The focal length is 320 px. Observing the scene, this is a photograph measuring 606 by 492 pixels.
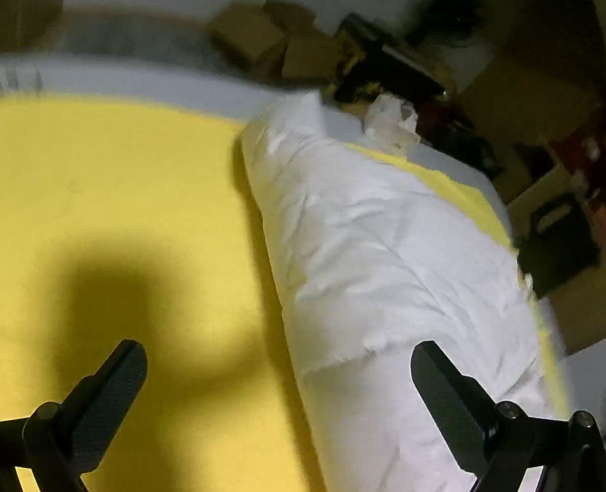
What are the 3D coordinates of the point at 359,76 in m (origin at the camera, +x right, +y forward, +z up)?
(0.267, 1.284, 0.765)

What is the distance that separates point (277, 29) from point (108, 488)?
3.965 ft

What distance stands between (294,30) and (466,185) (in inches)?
37.22

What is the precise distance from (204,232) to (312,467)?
223 mm

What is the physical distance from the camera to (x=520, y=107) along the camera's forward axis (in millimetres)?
1682

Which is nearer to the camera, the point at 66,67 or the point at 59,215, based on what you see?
the point at 59,215

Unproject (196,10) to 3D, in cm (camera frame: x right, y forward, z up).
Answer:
(-45.1, 109.2, 107.0)

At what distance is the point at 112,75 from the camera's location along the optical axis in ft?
1.08

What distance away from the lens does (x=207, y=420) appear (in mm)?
197

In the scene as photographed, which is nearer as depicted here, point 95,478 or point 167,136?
point 95,478

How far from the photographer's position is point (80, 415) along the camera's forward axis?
0.06m

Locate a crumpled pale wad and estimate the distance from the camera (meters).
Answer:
(391,122), 0.555 meters

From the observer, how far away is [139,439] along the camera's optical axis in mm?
164

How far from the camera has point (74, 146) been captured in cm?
24.9

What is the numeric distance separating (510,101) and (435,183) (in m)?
1.90

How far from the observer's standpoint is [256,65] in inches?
38.06

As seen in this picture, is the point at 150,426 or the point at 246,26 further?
the point at 246,26

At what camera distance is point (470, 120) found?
2.04 m
